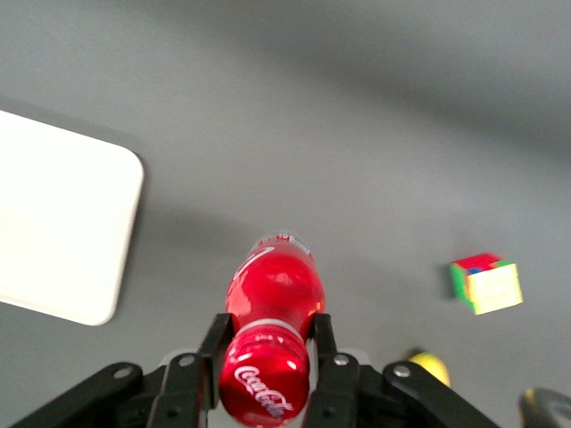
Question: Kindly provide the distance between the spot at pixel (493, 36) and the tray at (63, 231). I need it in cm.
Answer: ~65.0 centimeters

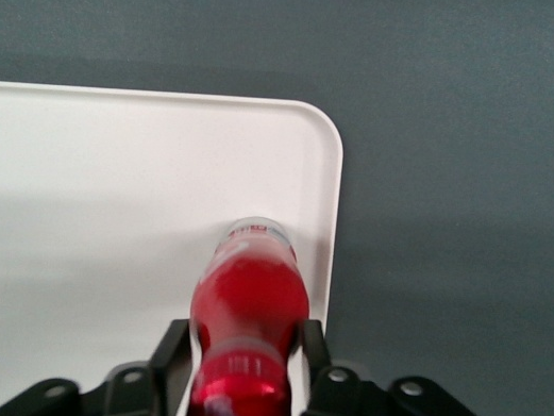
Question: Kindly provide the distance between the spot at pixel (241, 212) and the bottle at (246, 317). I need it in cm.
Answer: ~14.4 centimeters

